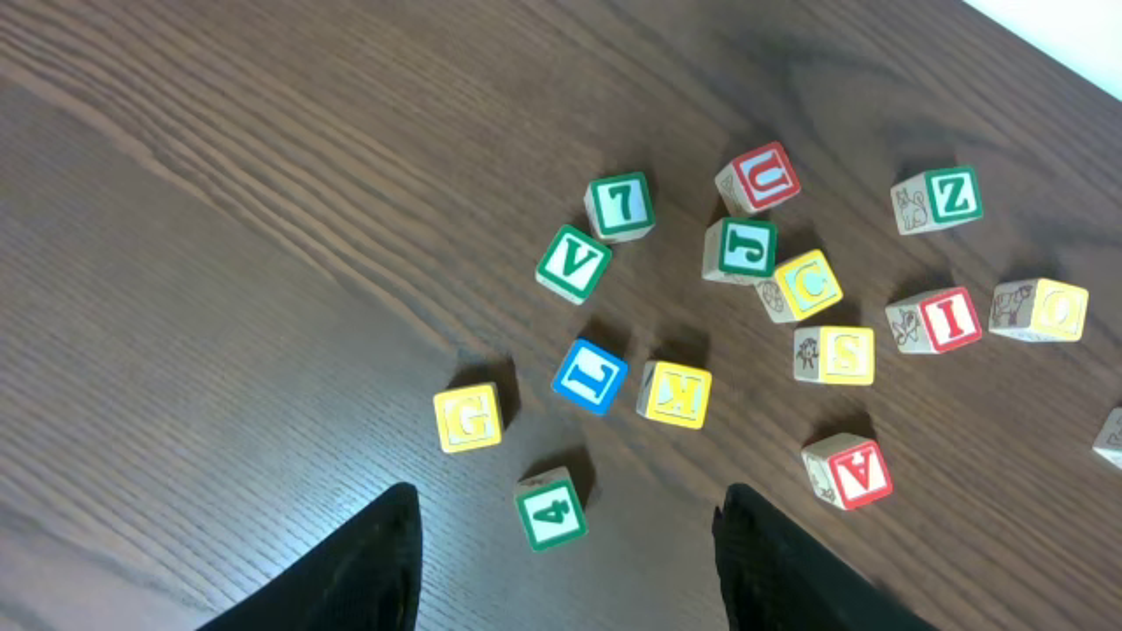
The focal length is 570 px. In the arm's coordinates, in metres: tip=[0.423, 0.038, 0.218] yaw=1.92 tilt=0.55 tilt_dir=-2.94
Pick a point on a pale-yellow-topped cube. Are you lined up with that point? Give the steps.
Pale-yellow-topped cube: pixel (468, 414)
Spot straight below the gripper: (527, 412)
Error right in the picture ≈ -0.030 m
Error up in the picture ≈ 0.000 m
Picture right, in the arm's axes = (cos(yaw), sin(yaw)) = (cos(1.92), sin(1.92)) = (-0.342, 0.940)
Picture up, in the arm's axes = (-sin(yaw), cos(yaw)) = (-0.940, -0.342)
Move = error right × picture right + error up × picture up = -0.030 × (-0.342, 0.940) + 0.000 × (-0.940, -0.342) = (0.010, -0.028) m
Goal = tip + move = (0.423, 0.038) + (0.010, -0.028) = (0.433, 0.010) m
Distance to move = √(0.010² + (-0.028)²) = 0.030 m
Lined up (within 0.02 m)? 0.030 ≥ 0.02, so no
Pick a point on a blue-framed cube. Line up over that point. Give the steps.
Blue-framed cube: pixel (589, 375)
Spot straight below the gripper: (527, 412)
Error right in the picture ≈ 0.031 m
Error up in the picture ≈ 0.021 m
Picture right, in the arm's axes = (cos(yaw), sin(yaw)) = (cos(1.92), sin(1.92)) = (-0.342, 0.940)
Picture up, in the arm's axes = (-sin(yaw), cos(yaw)) = (-0.940, -0.342)
Move = error right × picture right + error up × picture up = 0.031 × (-0.342, 0.940) + 0.021 × (-0.940, -0.342) = (-0.030, 0.022) m
Goal = tip + move = (0.423, 0.038) + (-0.030, 0.022) = (0.393, 0.060) m
Distance to move = √((-0.030)² + 0.022²) = 0.037 m
Lined up before the move (within 0.02 m)? 0.037 ≥ 0.02, so no
